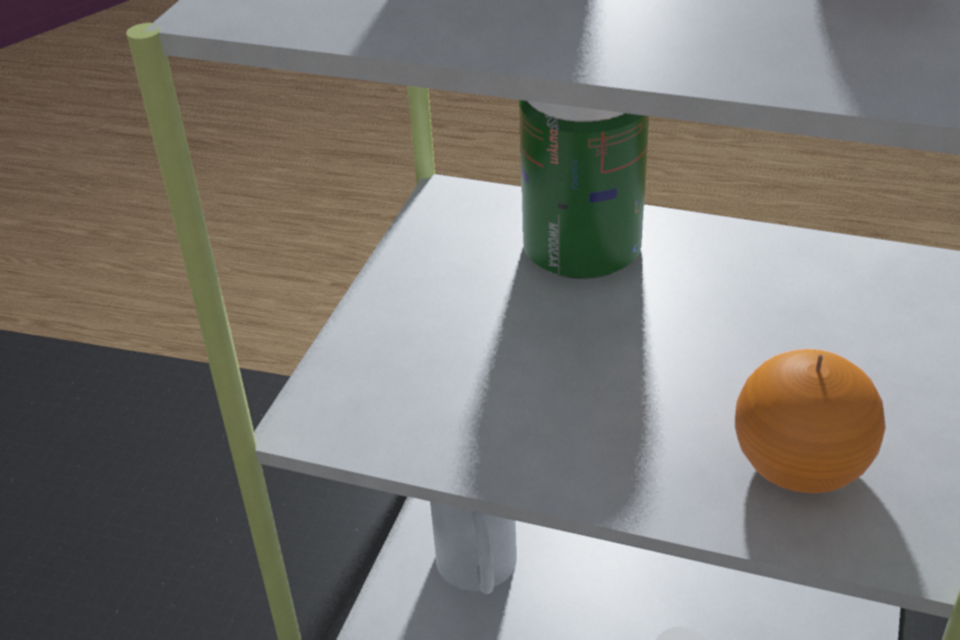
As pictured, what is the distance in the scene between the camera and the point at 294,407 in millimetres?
735

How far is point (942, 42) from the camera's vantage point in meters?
0.50

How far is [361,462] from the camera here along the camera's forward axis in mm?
697

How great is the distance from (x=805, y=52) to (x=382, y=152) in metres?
2.38

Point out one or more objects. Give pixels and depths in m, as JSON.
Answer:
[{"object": "jar", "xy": [582, 188], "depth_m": 0.767}]

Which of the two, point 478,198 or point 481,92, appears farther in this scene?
point 478,198

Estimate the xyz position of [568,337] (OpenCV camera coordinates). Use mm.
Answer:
(57, 11, 775)

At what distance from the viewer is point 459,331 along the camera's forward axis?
30.86 inches

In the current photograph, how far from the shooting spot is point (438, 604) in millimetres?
944

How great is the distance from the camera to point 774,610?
926 millimetres

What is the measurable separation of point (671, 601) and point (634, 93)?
558 millimetres

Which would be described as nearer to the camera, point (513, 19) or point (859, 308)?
point (513, 19)

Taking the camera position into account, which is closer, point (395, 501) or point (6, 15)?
point (395, 501)

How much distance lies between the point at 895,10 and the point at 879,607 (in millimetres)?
551

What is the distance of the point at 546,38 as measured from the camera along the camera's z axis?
20.36 inches

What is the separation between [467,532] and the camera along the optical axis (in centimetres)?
90.8

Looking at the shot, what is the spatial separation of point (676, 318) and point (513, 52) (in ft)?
1.05

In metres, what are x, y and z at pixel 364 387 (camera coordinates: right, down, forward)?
(-0.072, 0.042, 0.746)
